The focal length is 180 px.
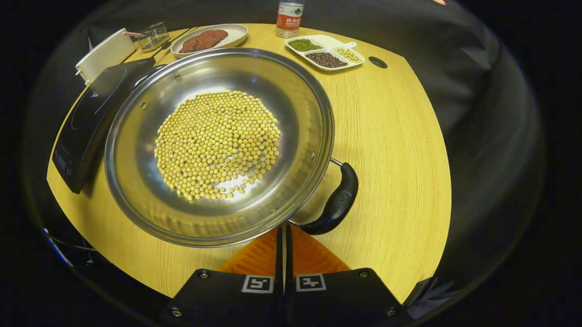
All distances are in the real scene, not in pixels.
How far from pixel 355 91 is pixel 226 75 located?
0.227m

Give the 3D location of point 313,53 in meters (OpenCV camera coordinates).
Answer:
(0.053, -0.267, 0.304)

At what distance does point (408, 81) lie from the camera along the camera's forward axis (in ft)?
1.090

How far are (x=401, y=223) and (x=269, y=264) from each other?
0.665 feet

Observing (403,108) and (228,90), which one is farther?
(403,108)

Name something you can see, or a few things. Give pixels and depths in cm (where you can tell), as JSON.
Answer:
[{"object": "white toaster", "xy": [107, 53]}, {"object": "black induction cooktop", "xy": [90, 116]}, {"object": "water bottle", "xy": [289, 4]}, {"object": "table", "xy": [394, 136], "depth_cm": 25.3}, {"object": "steel pot", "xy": [220, 145], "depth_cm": 19.4}, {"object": "small wire rack", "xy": [152, 37]}]

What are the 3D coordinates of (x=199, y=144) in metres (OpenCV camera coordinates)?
(-0.112, -0.025, 0.191)

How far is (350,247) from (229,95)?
0.922ft

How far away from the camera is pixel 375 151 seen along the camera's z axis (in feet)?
0.779

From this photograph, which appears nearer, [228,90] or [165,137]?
[165,137]

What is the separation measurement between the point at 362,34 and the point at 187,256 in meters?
0.736

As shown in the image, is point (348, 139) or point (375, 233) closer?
point (375, 233)

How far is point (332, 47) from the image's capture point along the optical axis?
0.318 meters

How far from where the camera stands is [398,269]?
0.554 ft

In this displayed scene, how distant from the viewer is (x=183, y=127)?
196mm

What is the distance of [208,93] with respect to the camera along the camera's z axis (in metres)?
0.216

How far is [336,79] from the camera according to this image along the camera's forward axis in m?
0.293

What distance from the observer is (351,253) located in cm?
17.9
